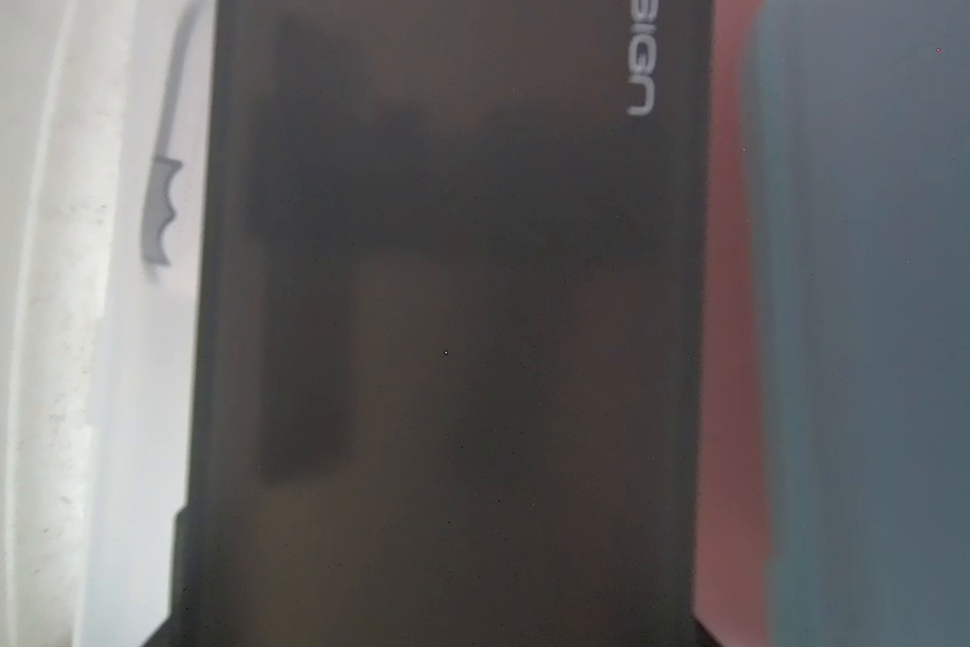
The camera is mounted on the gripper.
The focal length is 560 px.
Question: Horizontally, is the translucent white case at x=134, y=237 to the left or right of the gripper in the frame?
A. right
B. left
Answer: B

Question: What horizontal direction, left or right, takes the dark smoky pencil case at x=445, y=237 to the translucent white case at x=134, y=237 in this picture?
A. left
B. right
Answer: A

Question: Down or up in the image: which way moves the gripper away from the dark smoky pencil case at x=445, y=237?
A. up
B. down
Answer: B

Question: When the translucent white case at x=134, y=237 is the comparison point, does the dark smoky pencil case at x=445, y=237 sit farther from the camera or closer to it?
A. closer
B. farther
Answer: A

